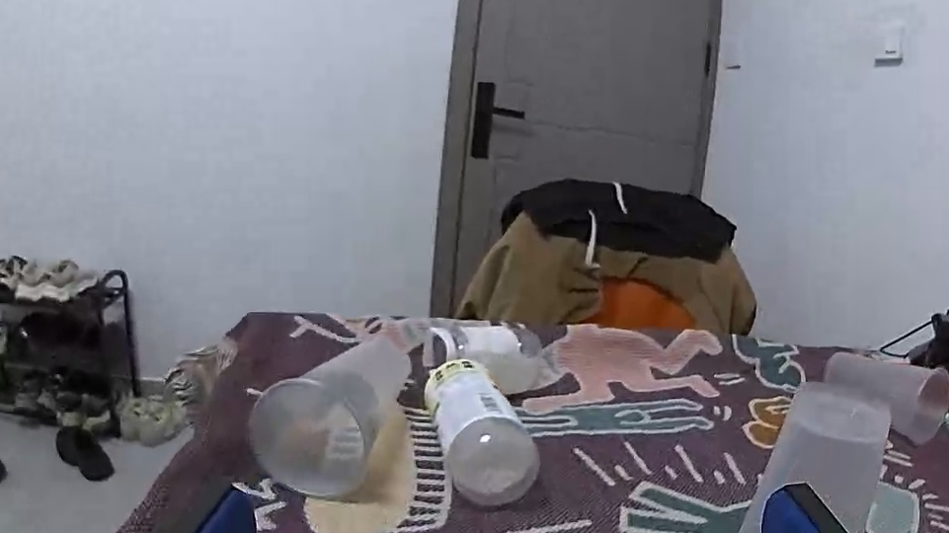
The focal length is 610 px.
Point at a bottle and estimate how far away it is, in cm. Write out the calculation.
Pixel: (491, 454)
Opposite edges: (444, 452), (514, 410)
Size in pixels = √((514 - 444)² + (452 - 410)²) = 82 px
Actual size ≈ 5.7 cm
Distance from the camera = focal length × actual size / size in pixels = 610 × 5.7 / 82 = 42.4 cm
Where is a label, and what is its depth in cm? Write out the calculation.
Pixel: (458, 397)
Opposite edges: (431, 412), (496, 389)
Size in pixels = √((496 - 431)² + (412 - 389)²) = 69 px
Actual size ≈ 5.3 cm
Distance from the camera = focal length × actual size / size in pixels = 610 × 5.3 / 69 = 46.9 cm
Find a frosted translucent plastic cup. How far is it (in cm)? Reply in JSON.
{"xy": [310, 427], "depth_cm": 38.6}
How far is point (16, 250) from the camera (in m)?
1.600
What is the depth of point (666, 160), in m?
1.970
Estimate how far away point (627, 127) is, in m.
1.912
